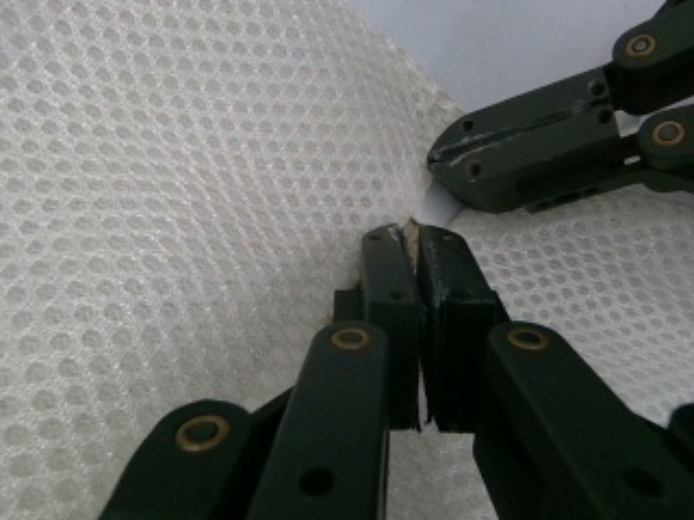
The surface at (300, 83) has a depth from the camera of 12 cm.
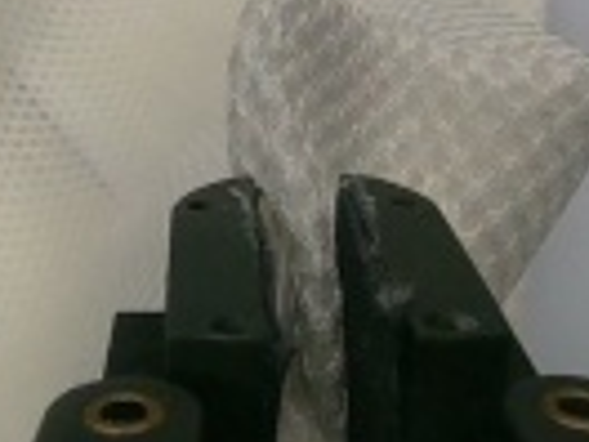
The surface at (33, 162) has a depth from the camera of 25 cm.
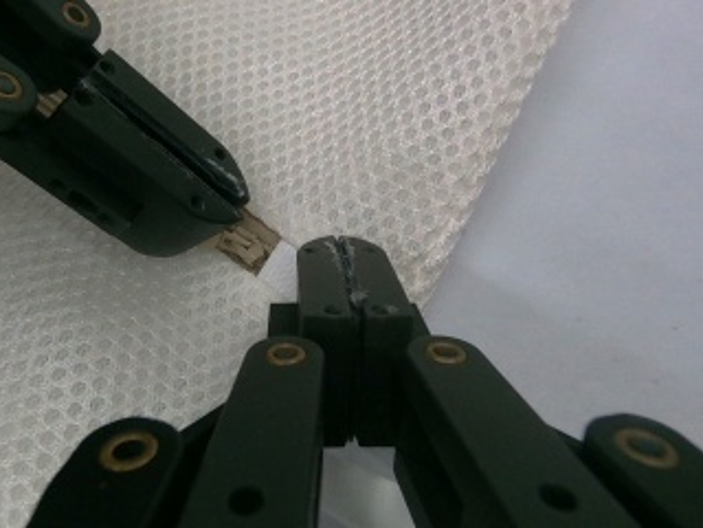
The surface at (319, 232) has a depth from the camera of 10 cm.
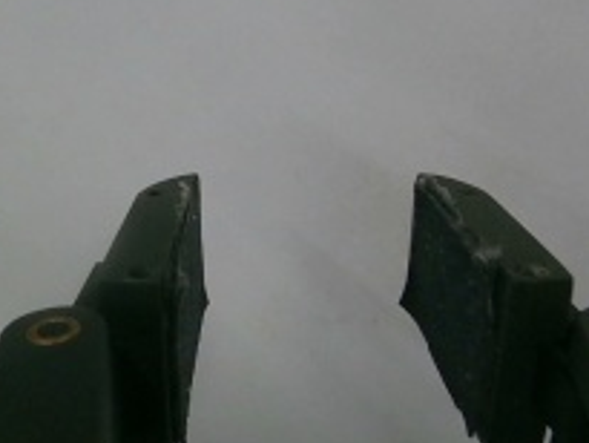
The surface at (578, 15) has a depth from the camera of 16 cm.
